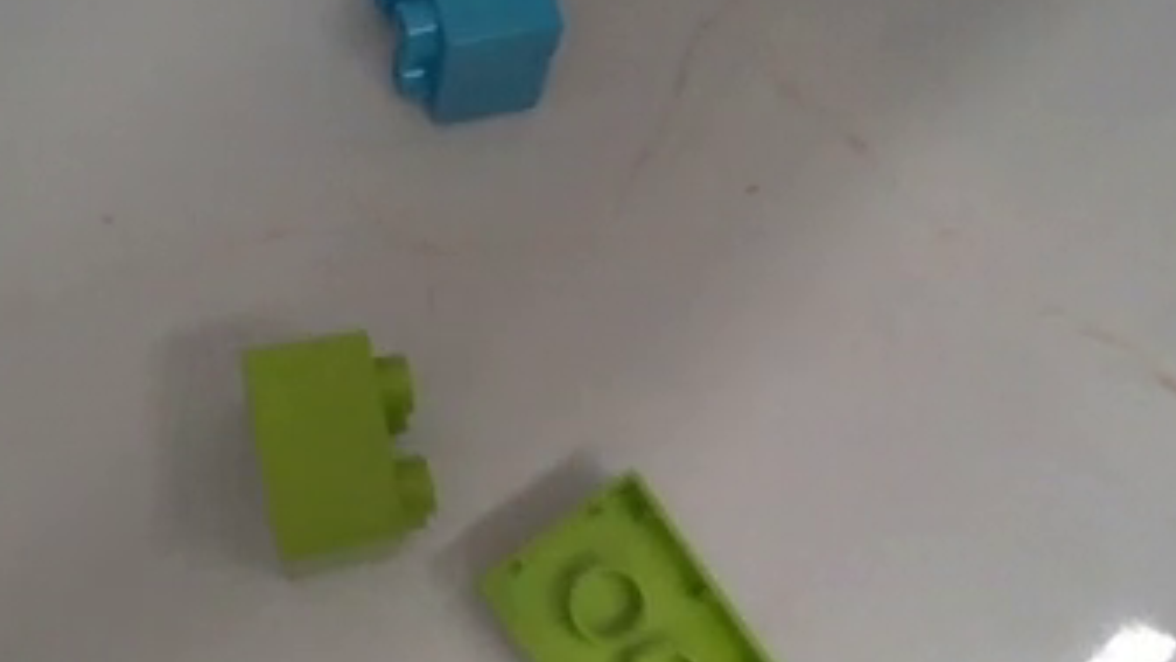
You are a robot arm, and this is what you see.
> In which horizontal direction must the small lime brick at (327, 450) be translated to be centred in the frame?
right
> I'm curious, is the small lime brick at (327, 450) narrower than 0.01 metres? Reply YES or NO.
NO
